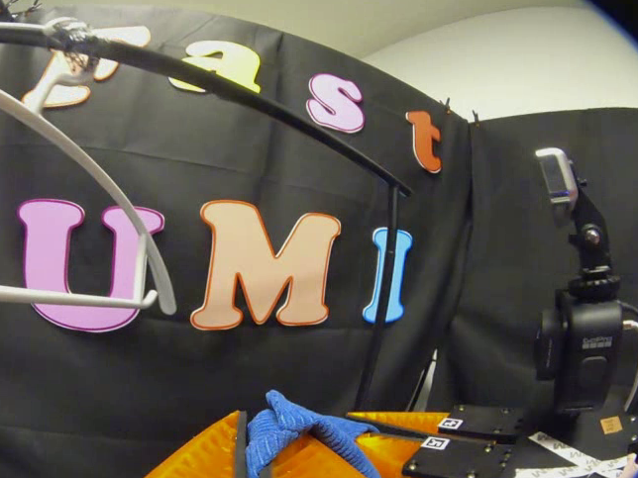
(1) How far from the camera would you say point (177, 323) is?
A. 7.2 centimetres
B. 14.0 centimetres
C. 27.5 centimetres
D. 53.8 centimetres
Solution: D
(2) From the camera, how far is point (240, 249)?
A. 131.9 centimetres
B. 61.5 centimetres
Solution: B
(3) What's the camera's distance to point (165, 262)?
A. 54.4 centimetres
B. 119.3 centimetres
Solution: A
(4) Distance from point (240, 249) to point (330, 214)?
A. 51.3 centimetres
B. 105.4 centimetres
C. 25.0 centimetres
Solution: C
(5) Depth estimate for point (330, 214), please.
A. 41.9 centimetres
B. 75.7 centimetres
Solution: B
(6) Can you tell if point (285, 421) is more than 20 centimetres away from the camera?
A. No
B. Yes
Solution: A
